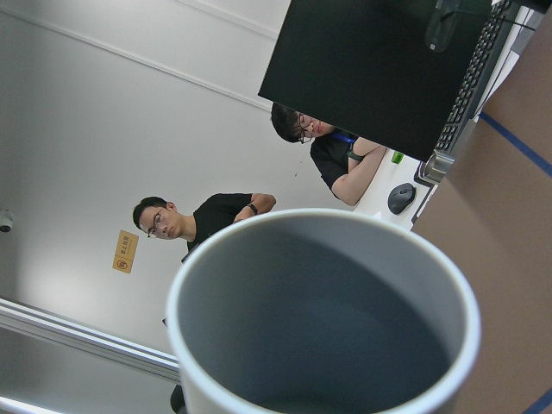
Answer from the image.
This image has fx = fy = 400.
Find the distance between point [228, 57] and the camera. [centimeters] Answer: 253.9 centimeters
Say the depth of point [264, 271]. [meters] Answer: 0.139 meters
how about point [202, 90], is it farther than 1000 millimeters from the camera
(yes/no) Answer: yes
